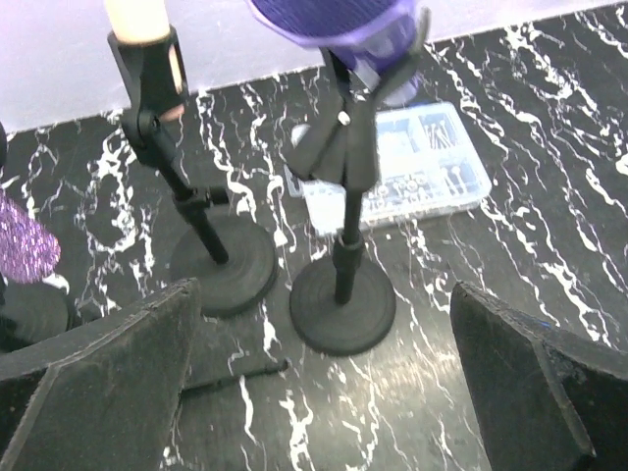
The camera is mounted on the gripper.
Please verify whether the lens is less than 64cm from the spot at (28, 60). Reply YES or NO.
YES
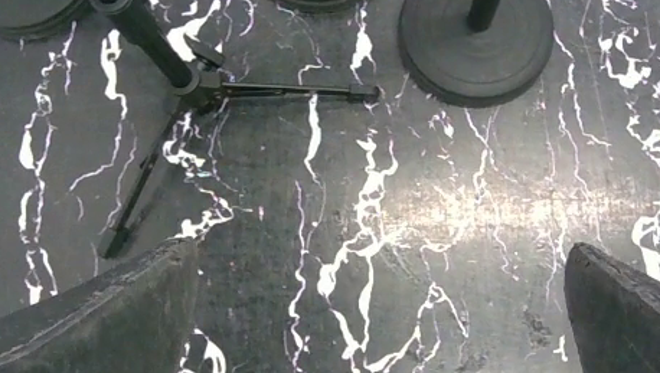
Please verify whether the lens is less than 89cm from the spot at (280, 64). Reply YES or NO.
YES
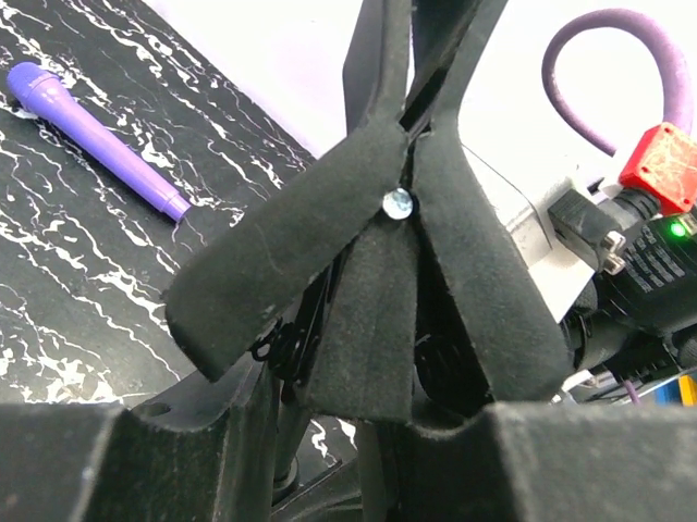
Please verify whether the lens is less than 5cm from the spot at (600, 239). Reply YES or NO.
NO
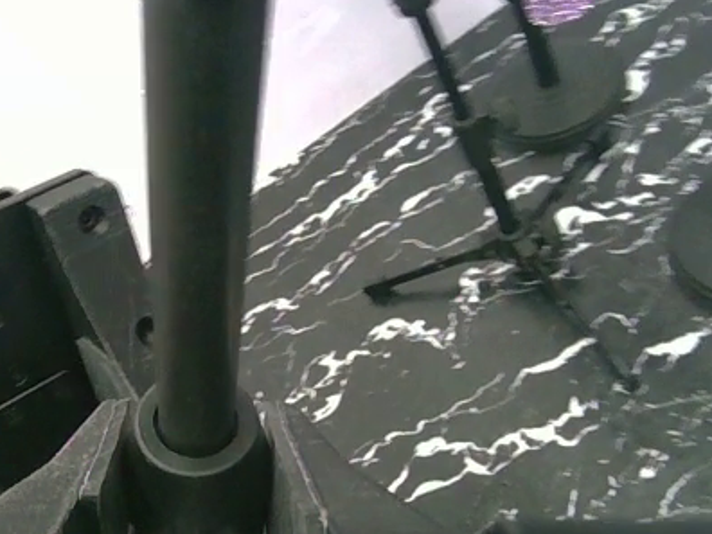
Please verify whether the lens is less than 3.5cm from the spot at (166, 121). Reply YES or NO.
NO
